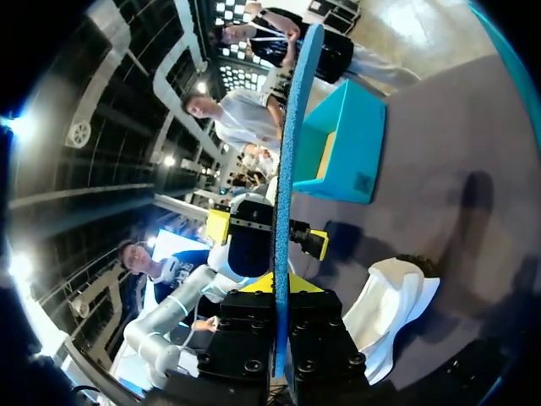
1. Calculate the distance from the insole seen at <287, 160> to pixel <361, 306>. Use metres.
0.252 m
2. When you look at this photo, can you tell me which of the two, pixel <369, 98> or the insole seen at <287, 160>, is positioned farther away from the camera that took it?
pixel <369, 98>
3. Is it pixel <361, 306> or pixel <196, 72> that's farther from the camera?
pixel <196, 72>
4. Which has the larger depth value, pixel <190, 198> or pixel <374, 221>?
pixel <190, 198>
5. Pixel <412, 194> closer than 0.1 m to the lens?
no
6. Any idea how far pixel <130, 192> is from pixel <374, 221>? Use metres.
6.181 m
7. Along the viewing direction, how far away is pixel <130, 192>? Use metres.
4.032 m
